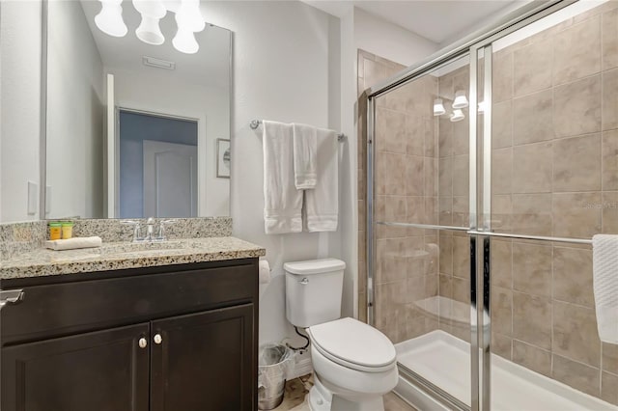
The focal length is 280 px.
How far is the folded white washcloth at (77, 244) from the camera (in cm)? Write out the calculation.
Opposite edges: (45, 246), (102, 240)
Physical size ≈ 23.8 cm
Size in pixels = √((102 - 45)² + (246 - 240)²) = 57 px
Depth = focal length · physical size / size in pixels = 280 · 23.8 / 57 = 116.9 cm
